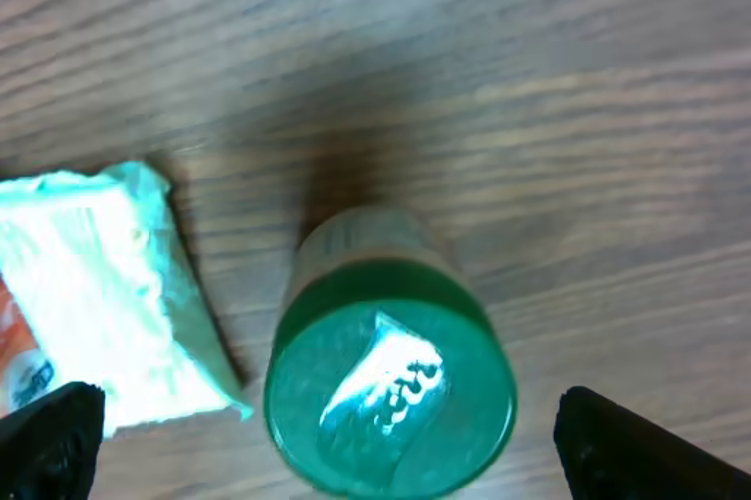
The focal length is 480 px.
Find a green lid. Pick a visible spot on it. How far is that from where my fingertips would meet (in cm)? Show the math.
Where the fingertips would meet: pixel (331, 409), depth ≈ 9.5 cm
Green lid: pixel (392, 396), depth ≈ 11.4 cm
Ahead = object depth - fingertip depth = 11.4 - 9.5 = 1.9 cm
Right of the fingertips ≈ 1.5 cm
Down from the fingertips ≈ 0.4 cm
Straight-line distance = √(ahead² + right² + down²) = √(1.9² + 1.5² + 0.4²) = 2.5 cm
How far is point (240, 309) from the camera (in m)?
0.207
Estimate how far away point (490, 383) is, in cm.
11.2
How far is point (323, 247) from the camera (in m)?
0.153
